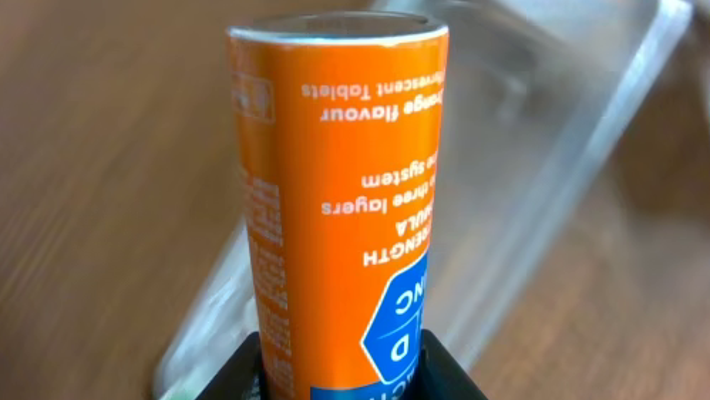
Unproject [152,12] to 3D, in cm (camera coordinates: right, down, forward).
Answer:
(-14.9, -13.9, 33.4)

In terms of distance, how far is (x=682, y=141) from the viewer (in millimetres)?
335

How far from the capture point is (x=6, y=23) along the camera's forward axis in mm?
333

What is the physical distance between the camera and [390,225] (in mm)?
60

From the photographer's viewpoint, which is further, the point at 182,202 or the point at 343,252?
the point at 182,202

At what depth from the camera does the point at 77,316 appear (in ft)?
1.095

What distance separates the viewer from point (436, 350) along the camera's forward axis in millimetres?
82

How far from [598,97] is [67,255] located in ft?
1.325

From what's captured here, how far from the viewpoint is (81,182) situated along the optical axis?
334mm

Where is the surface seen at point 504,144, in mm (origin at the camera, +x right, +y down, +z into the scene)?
(108, -40, 334)

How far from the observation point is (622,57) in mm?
334

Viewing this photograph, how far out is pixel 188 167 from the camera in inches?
13.15

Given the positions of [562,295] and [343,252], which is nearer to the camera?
[343,252]

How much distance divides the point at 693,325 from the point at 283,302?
1.240 ft

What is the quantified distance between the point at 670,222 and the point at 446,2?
22.8 centimetres

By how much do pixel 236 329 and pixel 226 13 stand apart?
23.1 centimetres

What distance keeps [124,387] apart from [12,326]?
95mm

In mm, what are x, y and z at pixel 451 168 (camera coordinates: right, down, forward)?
(70, -23, 334)

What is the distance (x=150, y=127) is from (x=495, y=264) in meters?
0.270

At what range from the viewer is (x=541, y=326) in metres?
0.335
